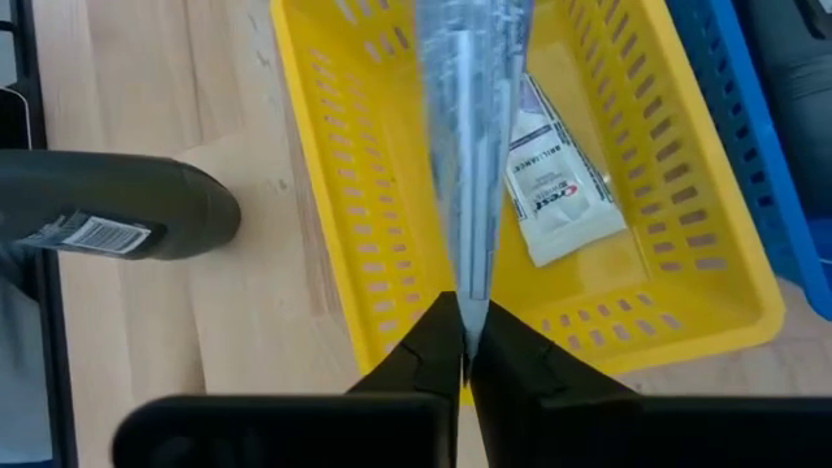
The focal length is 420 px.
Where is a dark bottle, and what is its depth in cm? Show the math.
Position in the image: (113, 206)
Endpoints: (116, 256), (121, 155)
Size in the image = sqrt((121 - 116)^2 + (256 - 155)^2) = 101 px
Actual size ≈ 3.7 cm
Depth = focal length * actual size / size in the image = 420 * 3.7 / 101 = 15.4 cm
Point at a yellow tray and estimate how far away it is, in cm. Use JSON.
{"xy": [663, 297], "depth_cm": 13.8}
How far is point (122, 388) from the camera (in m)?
0.225
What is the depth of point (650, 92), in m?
0.125
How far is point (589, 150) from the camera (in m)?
0.168
